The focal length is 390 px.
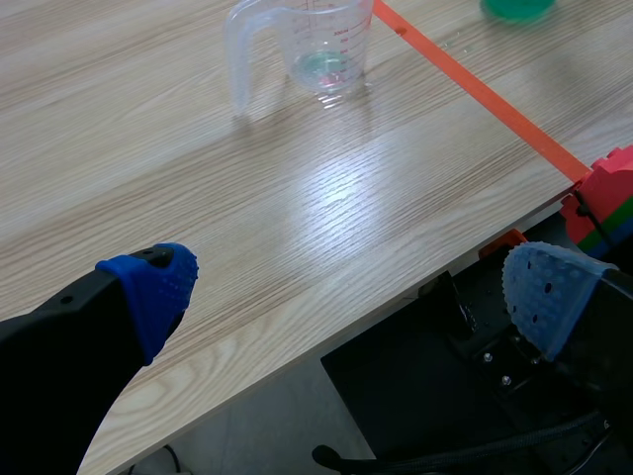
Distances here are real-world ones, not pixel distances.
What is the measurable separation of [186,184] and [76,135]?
0.131 meters

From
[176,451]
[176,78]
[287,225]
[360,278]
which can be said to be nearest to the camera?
[360,278]

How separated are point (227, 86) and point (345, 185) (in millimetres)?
165

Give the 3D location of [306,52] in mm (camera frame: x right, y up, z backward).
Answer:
(-11, 159, -318)

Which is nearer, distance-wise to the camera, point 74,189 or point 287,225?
point 287,225

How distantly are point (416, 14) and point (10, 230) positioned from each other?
1.421ft

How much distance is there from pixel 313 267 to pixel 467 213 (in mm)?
123

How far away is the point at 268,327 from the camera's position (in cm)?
26.3

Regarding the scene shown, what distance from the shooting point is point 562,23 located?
38.5cm

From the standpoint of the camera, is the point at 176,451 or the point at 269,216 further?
the point at 176,451

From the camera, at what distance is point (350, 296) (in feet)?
0.881

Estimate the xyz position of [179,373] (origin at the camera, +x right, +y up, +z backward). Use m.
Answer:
(-0.091, -0.083, -0.252)

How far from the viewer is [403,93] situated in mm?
354

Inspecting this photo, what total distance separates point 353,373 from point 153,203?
30.5 centimetres

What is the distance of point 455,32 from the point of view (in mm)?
388

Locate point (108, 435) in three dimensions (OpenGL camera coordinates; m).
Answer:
(-0.130, -0.117, -0.237)

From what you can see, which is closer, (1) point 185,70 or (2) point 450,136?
(2) point 450,136

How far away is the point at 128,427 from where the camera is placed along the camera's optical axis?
0.239 m

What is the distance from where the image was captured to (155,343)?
9.5 cm

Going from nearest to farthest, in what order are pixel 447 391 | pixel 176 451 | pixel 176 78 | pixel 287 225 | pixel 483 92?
pixel 287 225
pixel 483 92
pixel 176 78
pixel 447 391
pixel 176 451

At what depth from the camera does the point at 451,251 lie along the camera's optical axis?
0.915 ft

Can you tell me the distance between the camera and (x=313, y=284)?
0.900ft

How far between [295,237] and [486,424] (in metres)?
0.315
